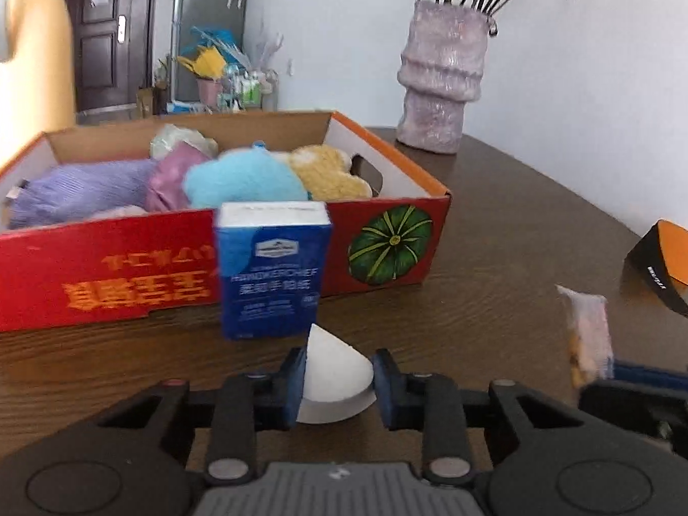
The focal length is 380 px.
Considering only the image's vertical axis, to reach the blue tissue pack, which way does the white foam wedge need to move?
up
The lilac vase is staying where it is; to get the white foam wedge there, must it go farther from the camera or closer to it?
farther
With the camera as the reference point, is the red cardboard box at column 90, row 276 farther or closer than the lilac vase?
closer
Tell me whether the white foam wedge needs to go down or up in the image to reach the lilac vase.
up
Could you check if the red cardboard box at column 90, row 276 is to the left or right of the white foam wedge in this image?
left
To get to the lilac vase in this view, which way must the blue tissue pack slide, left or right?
right
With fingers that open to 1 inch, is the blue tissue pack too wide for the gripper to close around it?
yes
